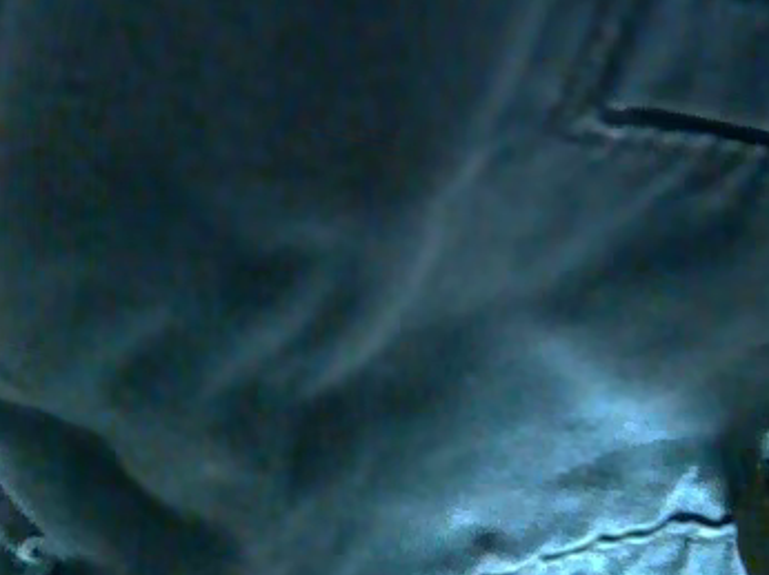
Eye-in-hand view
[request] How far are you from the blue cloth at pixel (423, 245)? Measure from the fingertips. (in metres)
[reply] 0.037 m
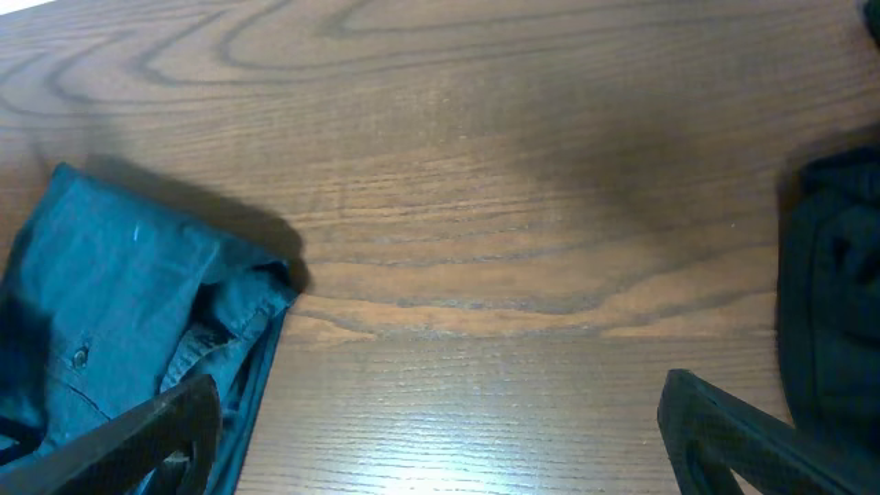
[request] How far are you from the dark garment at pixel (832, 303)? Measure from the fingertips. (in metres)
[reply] 0.228 m
